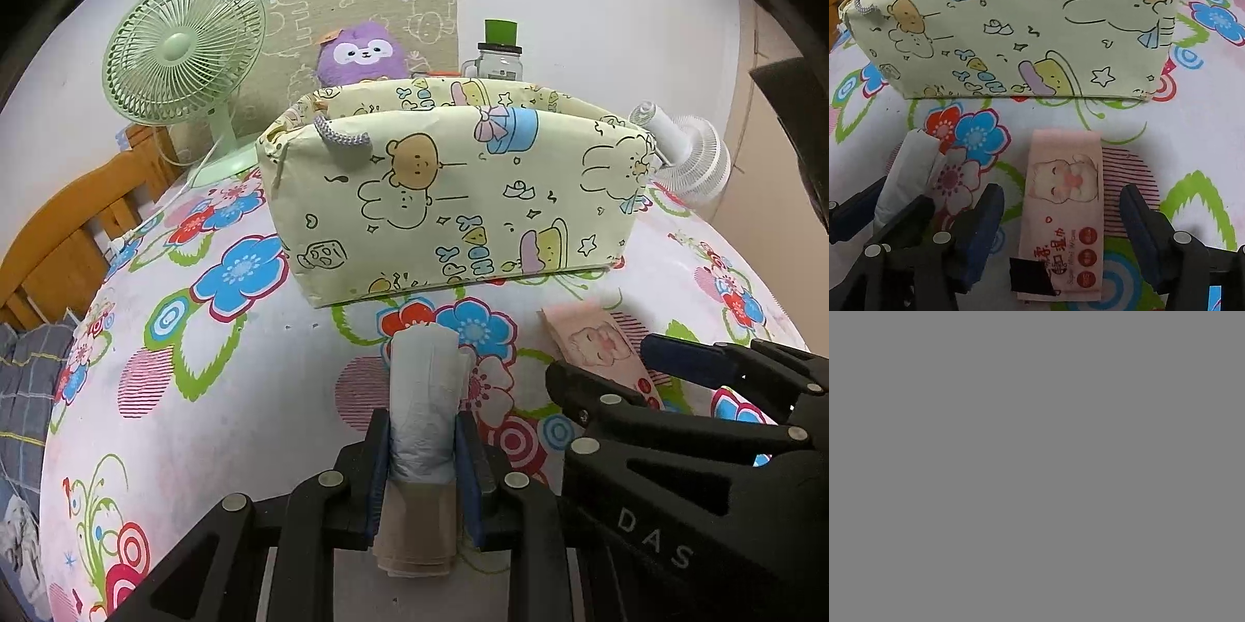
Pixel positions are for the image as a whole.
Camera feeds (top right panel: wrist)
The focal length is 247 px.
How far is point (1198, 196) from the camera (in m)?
0.119
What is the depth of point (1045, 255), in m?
0.110
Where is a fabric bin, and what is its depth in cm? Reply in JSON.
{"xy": [1023, 22], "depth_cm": 10.5}
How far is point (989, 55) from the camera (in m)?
0.123
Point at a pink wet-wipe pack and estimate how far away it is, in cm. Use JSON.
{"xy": [1063, 213], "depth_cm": 12.2}
